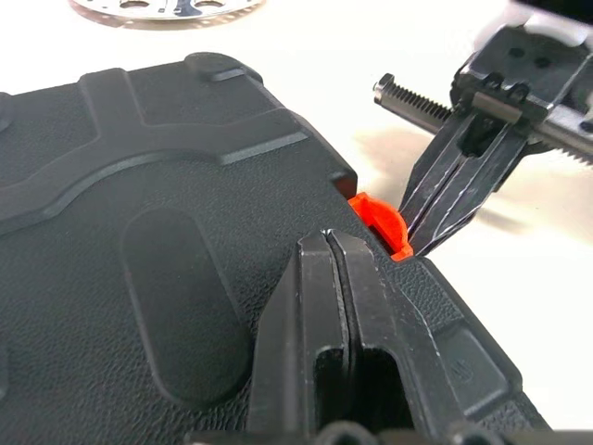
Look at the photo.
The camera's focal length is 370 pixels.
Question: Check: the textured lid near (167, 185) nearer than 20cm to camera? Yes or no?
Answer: Yes

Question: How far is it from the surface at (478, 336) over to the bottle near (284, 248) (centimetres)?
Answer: I'd need a view that shows the bottle, and this one doesn't.

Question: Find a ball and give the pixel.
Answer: No ball in view, so I can't say.

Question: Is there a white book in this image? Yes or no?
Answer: No

